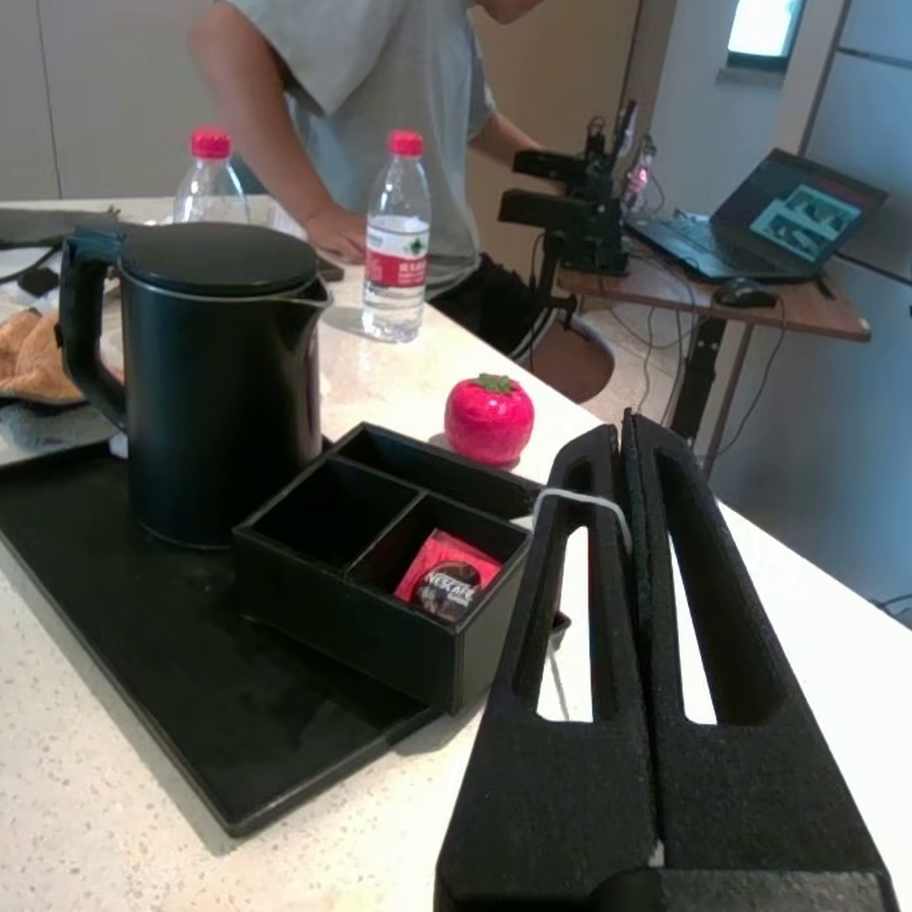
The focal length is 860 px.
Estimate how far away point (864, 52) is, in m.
1.61
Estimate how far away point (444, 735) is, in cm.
47.9
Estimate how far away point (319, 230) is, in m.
1.15
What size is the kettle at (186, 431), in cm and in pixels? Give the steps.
Actual size ≈ 21.3 cm
Edge pixels: (179, 544), (199, 222)
Size in pixels = √((199 − 179)² + (544 − 222)²) = 323 px
